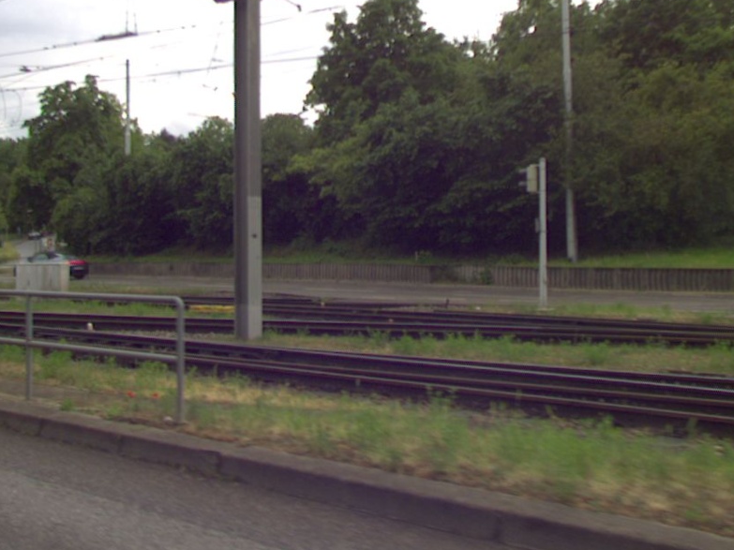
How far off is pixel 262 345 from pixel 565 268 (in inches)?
725

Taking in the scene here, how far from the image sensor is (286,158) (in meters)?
40.0

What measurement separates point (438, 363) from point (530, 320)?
28.0ft

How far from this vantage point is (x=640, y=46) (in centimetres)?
4184

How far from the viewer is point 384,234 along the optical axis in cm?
3654

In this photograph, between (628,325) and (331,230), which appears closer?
(628,325)

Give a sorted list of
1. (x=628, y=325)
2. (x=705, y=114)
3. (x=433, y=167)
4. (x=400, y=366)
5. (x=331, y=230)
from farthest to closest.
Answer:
(x=331, y=230), (x=433, y=167), (x=705, y=114), (x=628, y=325), (x=400, y=366)

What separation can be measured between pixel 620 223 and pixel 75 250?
2918cm

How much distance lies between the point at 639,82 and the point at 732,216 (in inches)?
227

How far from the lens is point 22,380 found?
31.8ft

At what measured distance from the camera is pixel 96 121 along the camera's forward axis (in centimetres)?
5914

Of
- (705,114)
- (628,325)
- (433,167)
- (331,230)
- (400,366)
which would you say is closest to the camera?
(400,366)

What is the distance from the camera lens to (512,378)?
33.8 ft

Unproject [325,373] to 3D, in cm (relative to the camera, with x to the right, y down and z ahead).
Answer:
(-46, 105, 1044)

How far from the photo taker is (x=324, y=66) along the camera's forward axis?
155 feet

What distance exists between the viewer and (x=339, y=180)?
36.8 m

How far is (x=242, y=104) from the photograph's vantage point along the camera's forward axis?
1497cm

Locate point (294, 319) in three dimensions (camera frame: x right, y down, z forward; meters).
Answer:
(-1.61, 0.94, 20.75)

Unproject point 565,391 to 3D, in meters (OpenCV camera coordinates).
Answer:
(2.03, 1.16, 9.83)

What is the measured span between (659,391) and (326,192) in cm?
3133

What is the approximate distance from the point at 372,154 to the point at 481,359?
2420 cm

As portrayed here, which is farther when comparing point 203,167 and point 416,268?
point 203,167
